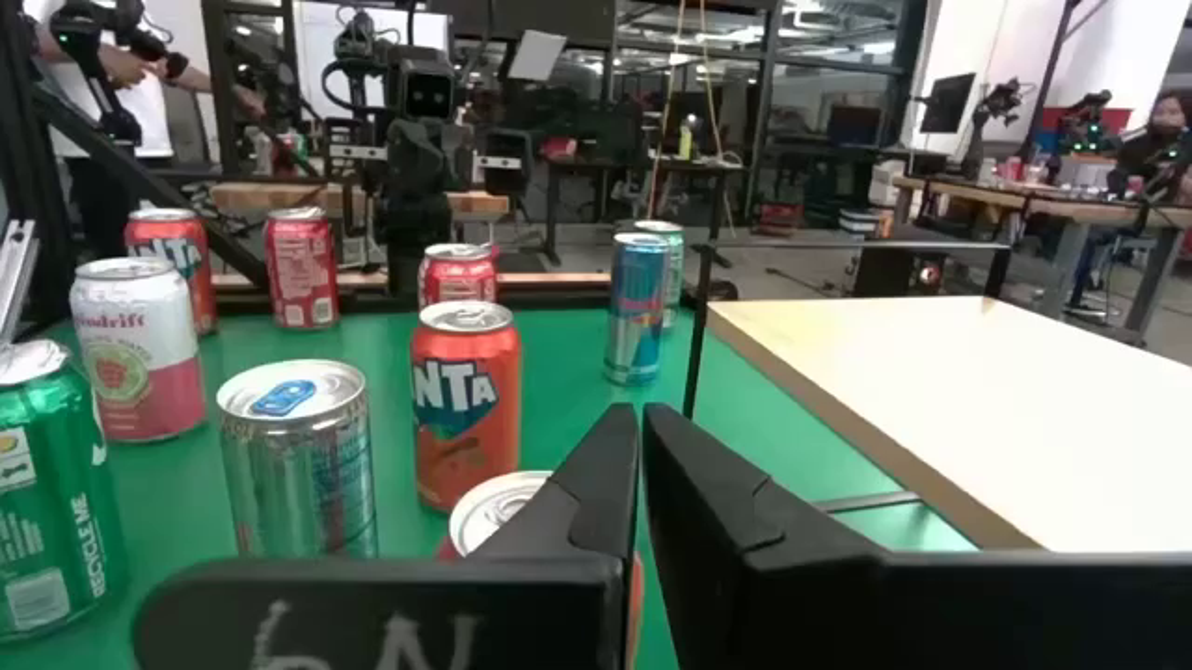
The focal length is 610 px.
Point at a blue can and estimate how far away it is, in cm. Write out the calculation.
Pixel: (643, 250)
Endpoints: (611, 307), (663, 311)
Size in the image = sqrt((663 - 611)**2 + (311 - 307)**2) = 52 px
True size ~ 4.7 cm
Depth = focal length * true size / size in the image = 610 * 4.7 / 52 = 55.1 cm
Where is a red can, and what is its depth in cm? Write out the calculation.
Pixel: (300, 242)
Endpoints: (293, 208), (310, 328)
Size in the image = sqrt((310 - 293)**2 + (328 - 208)**2) = 121 px
True size ~ 12.5 cm
Depth = focal length * true size / size in the image = 610 * 12.5 / 121 = 63.0 cm
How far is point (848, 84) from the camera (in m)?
4.477
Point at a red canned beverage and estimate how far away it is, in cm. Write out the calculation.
Pixel: (466, 347)
Endpoints: (414, 406), (520, 406)
Size in the image = 520 - 414 = 106 px
True size ~ 6.1 cm
Depth = focal length * true size / size in the image = 610 * 6.1 / 106 = 35.1 cm
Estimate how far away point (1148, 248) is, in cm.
320.1
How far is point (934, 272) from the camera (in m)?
3.276
